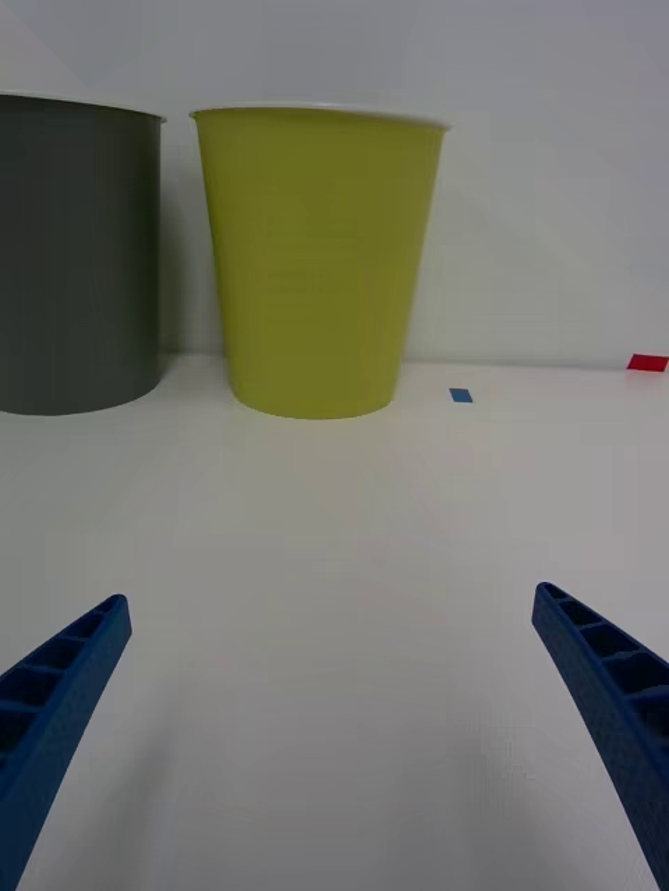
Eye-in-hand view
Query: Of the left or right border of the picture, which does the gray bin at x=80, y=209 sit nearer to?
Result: Left
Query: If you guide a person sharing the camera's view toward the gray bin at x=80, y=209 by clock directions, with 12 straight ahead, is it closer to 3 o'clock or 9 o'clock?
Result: 9 o'clock
